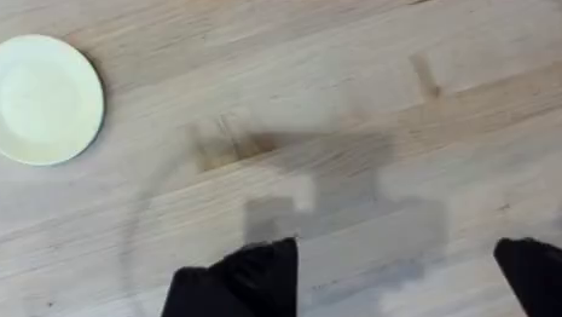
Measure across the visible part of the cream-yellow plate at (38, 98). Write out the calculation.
Actual span ≈ 11.6 cm
Edges: (37, 34), (37, 165)
Span in the image = 165 - 34 = 131 px
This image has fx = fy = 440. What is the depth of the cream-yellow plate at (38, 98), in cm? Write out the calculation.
Depth = focal length × actual span / span in the image = 440 × 11.6 / 131 = 39.0 cm
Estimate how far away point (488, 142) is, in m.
0.423
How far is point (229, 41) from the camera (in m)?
0.406
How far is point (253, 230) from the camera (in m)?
0.420
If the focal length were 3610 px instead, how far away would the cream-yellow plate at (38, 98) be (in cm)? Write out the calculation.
Depth = focal length × actual span / span in the image = 3610 × 11.6 / 131 = 319.7 cm
